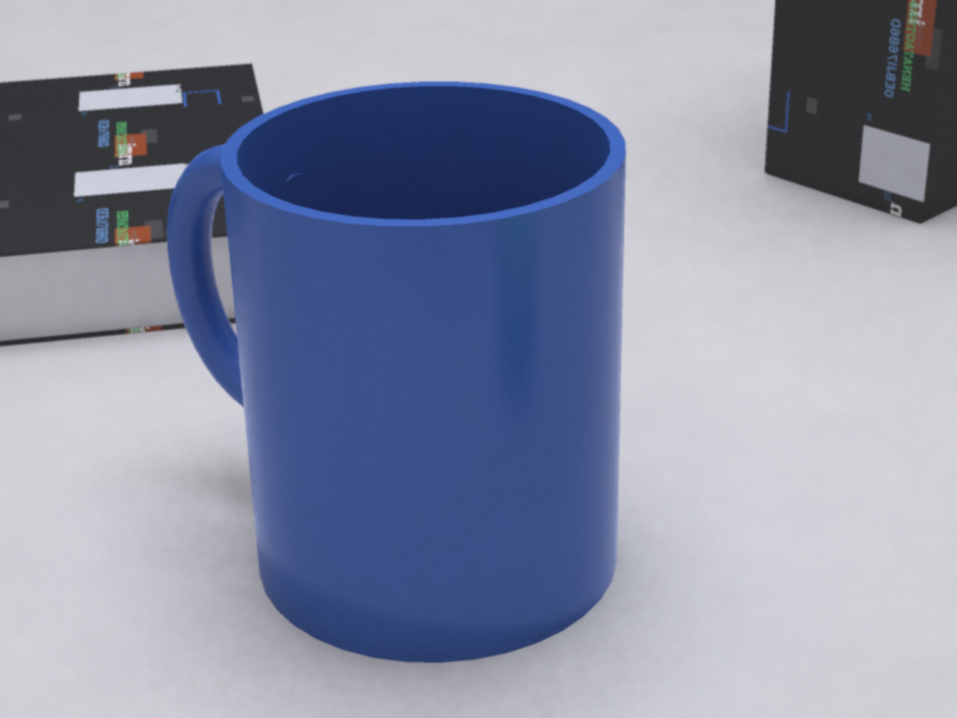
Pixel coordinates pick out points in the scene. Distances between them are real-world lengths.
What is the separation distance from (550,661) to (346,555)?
0.046 m

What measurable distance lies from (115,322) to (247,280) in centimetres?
15.8

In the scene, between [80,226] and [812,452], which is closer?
[812,452]

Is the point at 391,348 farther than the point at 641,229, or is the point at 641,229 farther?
the point at 641,229

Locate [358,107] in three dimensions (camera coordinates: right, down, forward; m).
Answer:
(-0.025, -0.053, 0.360)

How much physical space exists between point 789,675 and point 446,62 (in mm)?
391

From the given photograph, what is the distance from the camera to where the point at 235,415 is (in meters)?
0.428

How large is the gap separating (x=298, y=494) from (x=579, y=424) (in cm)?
5.6

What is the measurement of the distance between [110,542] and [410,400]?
0.102 meters

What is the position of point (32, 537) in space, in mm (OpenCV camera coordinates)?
(-99, 39, 381)

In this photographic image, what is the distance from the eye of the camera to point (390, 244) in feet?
0.975

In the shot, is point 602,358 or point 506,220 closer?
point 506,220

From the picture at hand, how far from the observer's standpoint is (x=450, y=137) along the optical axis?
0.366 meters

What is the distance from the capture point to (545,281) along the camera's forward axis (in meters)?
0.308

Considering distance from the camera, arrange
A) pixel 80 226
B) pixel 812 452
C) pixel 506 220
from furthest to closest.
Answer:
pixel 80 226 → pixel 812 452 → pixel 506 220

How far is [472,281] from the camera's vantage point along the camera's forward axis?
0.301m

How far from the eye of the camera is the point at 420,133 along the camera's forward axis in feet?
1.200

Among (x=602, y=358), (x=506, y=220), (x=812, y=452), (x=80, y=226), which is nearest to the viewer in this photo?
(x=506, y=220)

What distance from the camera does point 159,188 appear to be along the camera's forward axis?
0.490m

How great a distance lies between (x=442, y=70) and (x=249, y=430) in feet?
1.134

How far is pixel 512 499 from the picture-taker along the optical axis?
0.325 m

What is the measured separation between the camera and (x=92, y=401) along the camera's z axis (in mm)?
436

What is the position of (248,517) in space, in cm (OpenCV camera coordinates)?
(-5.2, 3.6, 38.7)
